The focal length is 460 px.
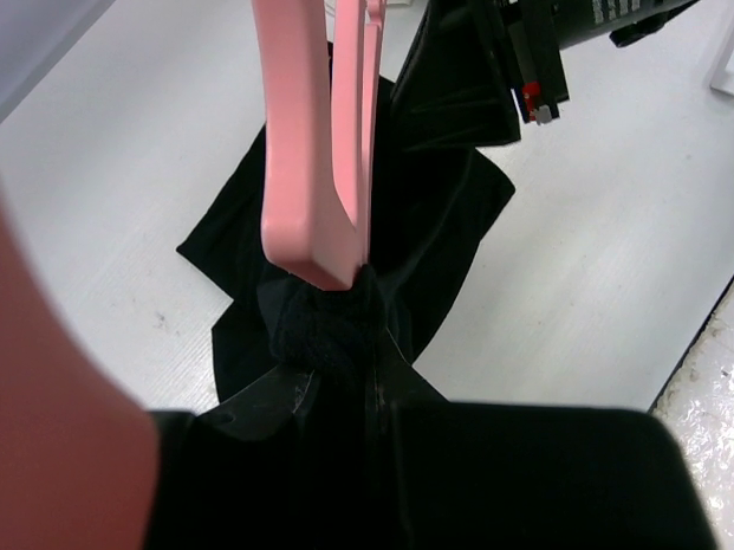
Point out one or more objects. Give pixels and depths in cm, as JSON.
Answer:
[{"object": "t-shirt", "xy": [330, 325], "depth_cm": 10.4}]

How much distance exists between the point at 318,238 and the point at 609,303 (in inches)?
16.86

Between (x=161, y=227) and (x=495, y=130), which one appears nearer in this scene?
(x=495, y=130)

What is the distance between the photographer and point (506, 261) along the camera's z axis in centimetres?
44.2

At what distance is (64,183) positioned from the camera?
47.9cm

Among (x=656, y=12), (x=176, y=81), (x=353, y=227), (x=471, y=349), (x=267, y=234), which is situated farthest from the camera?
(x=176, y=81)

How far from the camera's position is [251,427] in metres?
0.067

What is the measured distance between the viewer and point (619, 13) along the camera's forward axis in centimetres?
18.2

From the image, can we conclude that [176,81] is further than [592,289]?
Yes

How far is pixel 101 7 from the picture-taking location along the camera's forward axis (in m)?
0.520

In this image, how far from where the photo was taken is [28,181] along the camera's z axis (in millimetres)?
481

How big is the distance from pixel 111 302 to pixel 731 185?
0.618m

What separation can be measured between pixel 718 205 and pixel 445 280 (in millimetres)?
277

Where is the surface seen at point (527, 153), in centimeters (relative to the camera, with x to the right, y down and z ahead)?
(16.1, -12.2, 46.1)

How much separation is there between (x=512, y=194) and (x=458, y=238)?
0.072m

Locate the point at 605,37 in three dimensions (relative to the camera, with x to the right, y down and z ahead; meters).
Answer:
(0.251, -0.249, 0.481)

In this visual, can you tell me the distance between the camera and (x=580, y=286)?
17.09 inches

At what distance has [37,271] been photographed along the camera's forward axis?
0.461 meters
